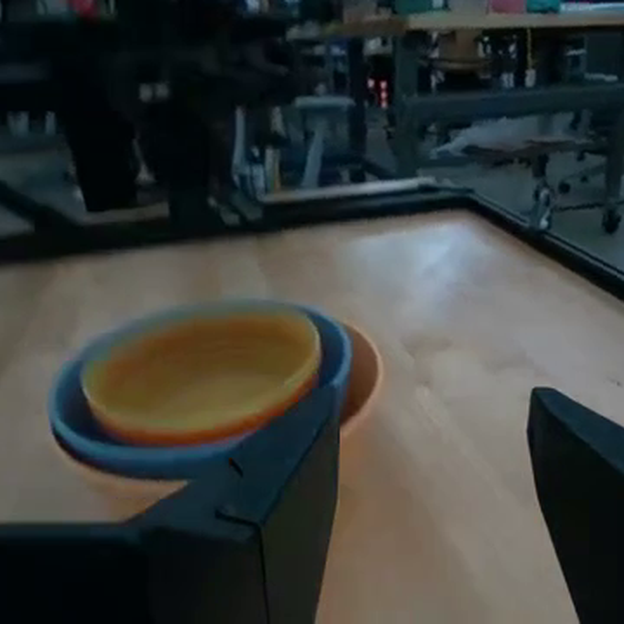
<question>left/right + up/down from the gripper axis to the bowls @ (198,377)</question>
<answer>Left 4 inches / down 4 inches.</answer>
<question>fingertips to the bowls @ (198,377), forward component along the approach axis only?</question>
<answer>8 inches.</answer>
